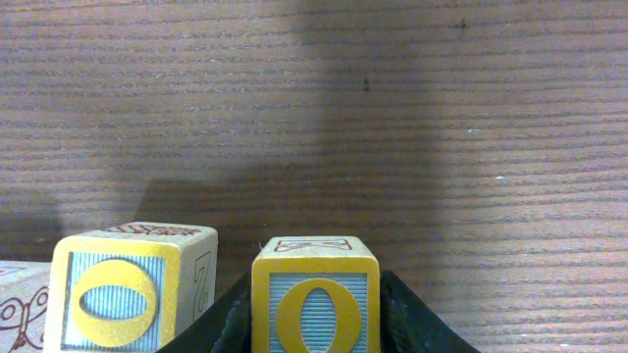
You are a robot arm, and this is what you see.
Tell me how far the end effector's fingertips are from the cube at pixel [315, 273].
roughly 23 mm
